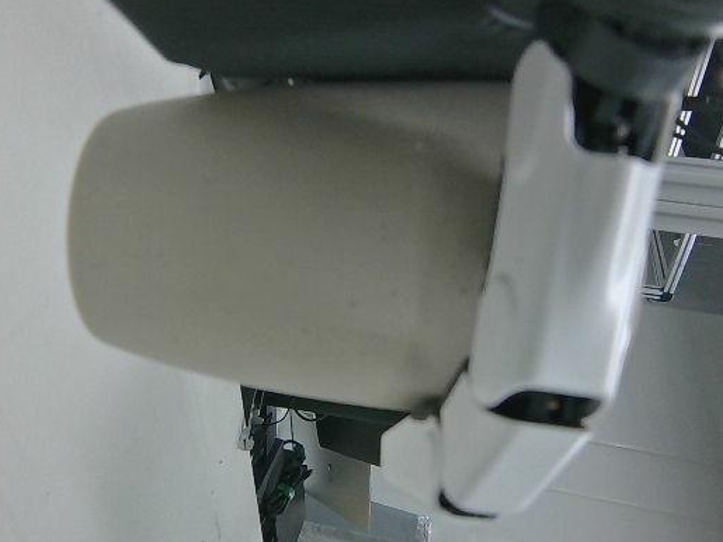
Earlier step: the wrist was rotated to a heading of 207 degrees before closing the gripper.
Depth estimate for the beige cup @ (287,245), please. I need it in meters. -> 0.108 metres
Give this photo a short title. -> Robot gripper holding a cup
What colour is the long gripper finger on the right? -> white with black parts
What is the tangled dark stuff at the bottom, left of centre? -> cables
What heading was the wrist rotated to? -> The wrist was rotated to 207 degrees.
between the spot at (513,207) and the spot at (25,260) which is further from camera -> the spot at (25,260)
